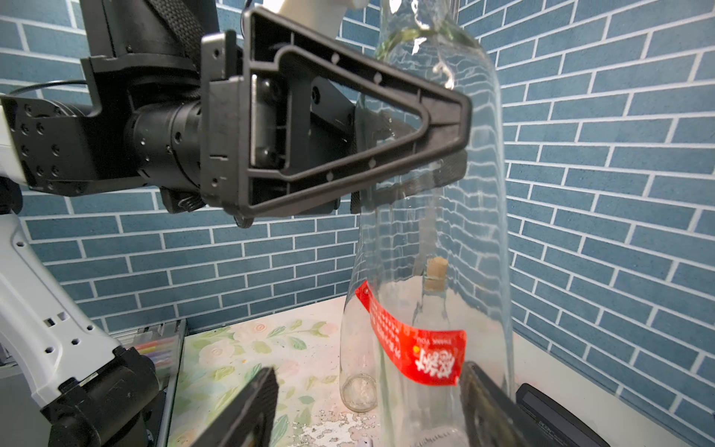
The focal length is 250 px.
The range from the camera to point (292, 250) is 70.4 cm.
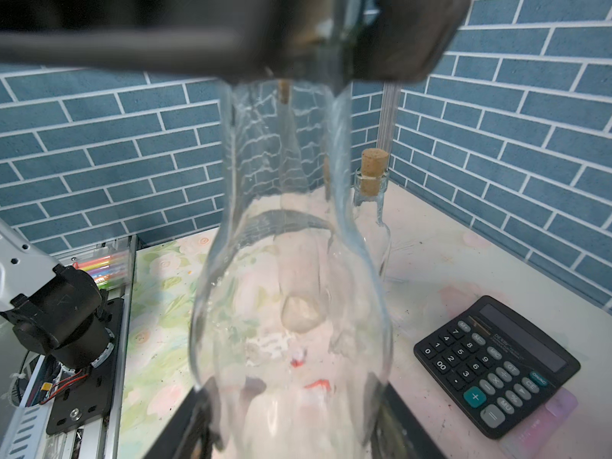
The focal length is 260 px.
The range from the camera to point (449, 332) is 39.0 cm.
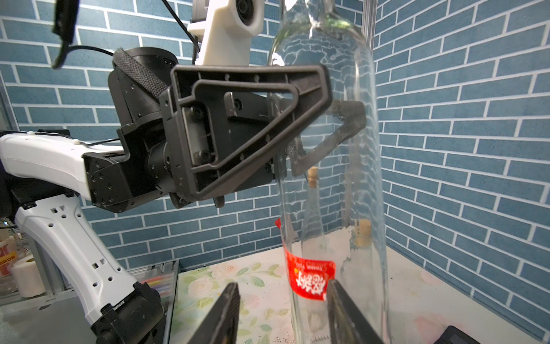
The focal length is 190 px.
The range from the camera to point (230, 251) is 71.6 cm.
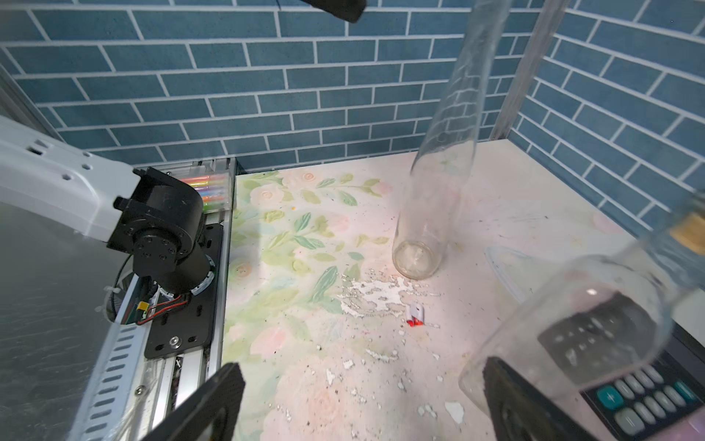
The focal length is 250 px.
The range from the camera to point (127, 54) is 41.1 cm.
